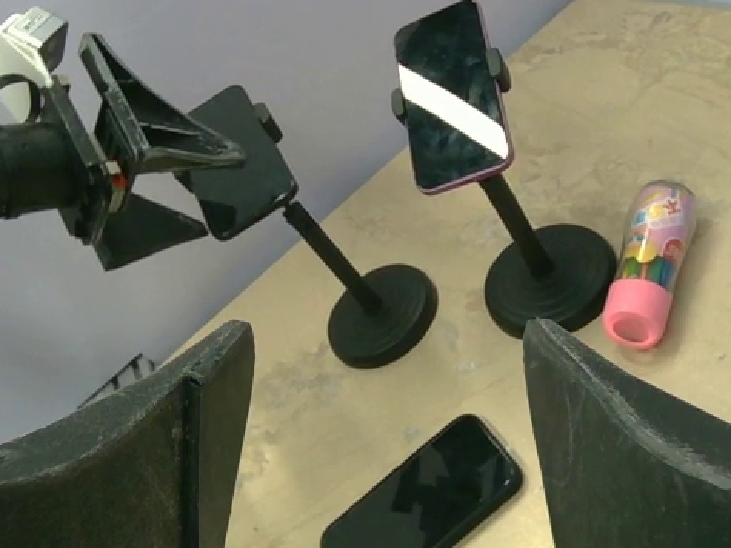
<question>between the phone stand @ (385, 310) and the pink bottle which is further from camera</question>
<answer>The phone stand.</answer>
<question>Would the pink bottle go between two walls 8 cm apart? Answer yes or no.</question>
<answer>Yes.</answer>
